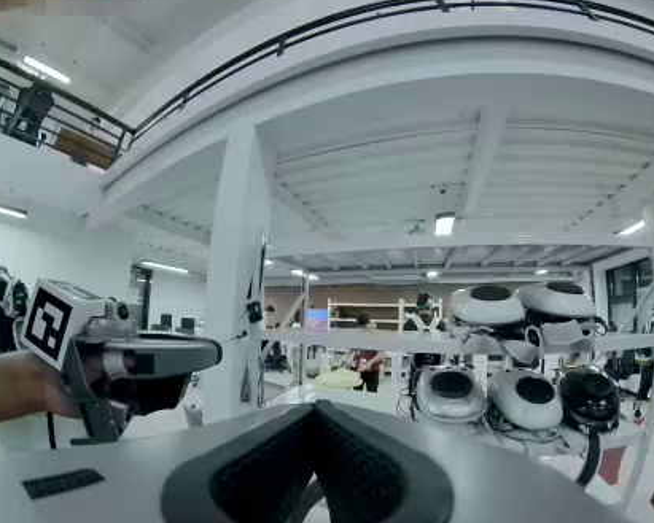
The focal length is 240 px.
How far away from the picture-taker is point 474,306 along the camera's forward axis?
883 mm

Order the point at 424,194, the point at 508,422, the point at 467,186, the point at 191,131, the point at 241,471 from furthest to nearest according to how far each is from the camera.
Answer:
the point at 424,194 → the point at 467,186 → the point at 191,131 → the point at 508,422 → the point at 241,471

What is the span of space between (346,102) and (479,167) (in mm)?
1197

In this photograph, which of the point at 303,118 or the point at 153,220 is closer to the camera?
the point at 303,118

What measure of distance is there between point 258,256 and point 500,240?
110.8cm

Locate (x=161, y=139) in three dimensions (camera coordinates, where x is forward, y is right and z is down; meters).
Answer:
(1.657, -1.353, -1.049)

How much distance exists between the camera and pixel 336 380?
8.872 ft

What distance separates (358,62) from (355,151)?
83.8 centimetres

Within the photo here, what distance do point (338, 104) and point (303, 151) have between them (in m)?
0.83

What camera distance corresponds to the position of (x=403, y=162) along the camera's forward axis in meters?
2.04

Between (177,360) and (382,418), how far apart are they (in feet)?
0.61

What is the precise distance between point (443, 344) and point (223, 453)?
3.106ft

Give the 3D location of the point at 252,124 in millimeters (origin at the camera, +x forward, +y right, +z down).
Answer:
(1324, -440, -832)

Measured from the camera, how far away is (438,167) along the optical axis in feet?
6.75

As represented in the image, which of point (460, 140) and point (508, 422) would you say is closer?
point (508, 422)

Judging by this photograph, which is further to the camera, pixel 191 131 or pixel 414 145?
pixel 414 145

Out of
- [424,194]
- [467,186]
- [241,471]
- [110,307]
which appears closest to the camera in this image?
[241,471]

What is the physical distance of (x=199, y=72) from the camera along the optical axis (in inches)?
82.24

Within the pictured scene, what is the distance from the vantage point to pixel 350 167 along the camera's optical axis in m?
2.16

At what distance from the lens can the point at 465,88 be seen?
99.1 cm

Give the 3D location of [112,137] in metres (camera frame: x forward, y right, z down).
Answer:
(2.291, -2.719, -1.672)

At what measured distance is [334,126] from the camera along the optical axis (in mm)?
1361

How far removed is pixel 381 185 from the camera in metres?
2.40
